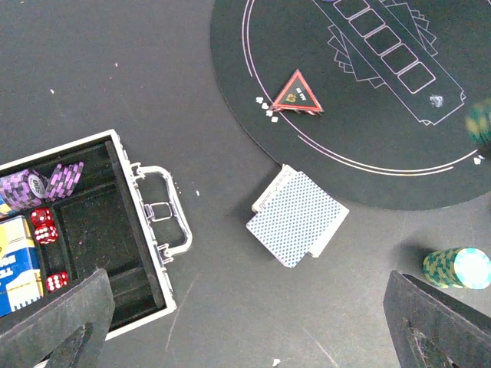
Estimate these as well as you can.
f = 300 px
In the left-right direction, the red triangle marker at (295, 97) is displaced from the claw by 5.7cm right.
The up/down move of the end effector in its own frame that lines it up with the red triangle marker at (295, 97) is 0.8cm up.
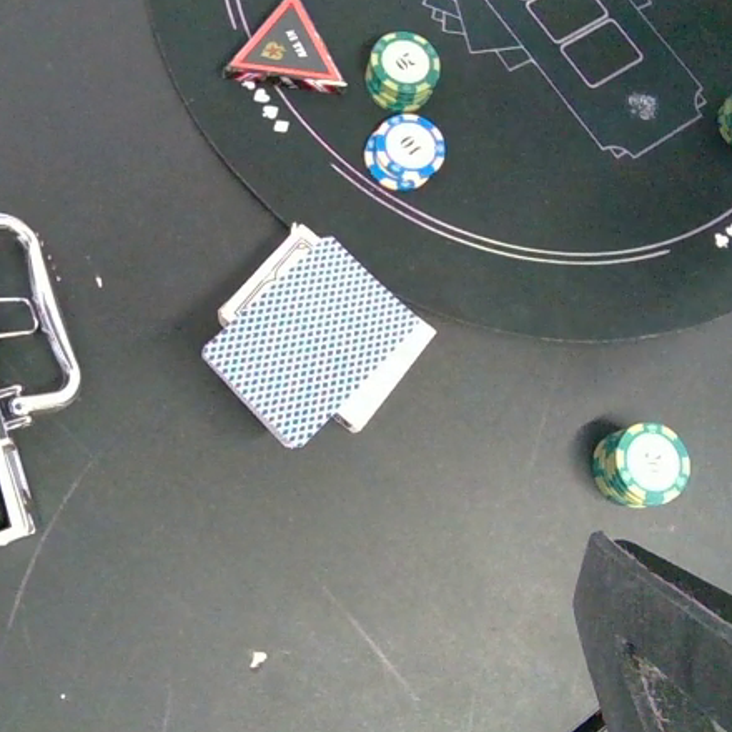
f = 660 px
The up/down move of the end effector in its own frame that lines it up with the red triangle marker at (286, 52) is 6.4cm up.
